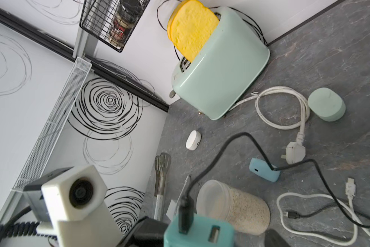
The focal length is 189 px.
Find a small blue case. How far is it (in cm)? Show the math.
Position in the image: (263, 170)
Endpoints: (250, 162), (278, 177)
Size in pixels = √((278 − 250)² + (177 − 162)²) = 32 px
Real size ≈ 6.0 cm
Distance from the camera = focal length × real size / size in pixels = 189 × 6.0 / 32 = 35.4 cm
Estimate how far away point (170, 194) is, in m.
0.604
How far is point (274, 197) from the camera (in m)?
0.356
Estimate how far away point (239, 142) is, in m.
0.483
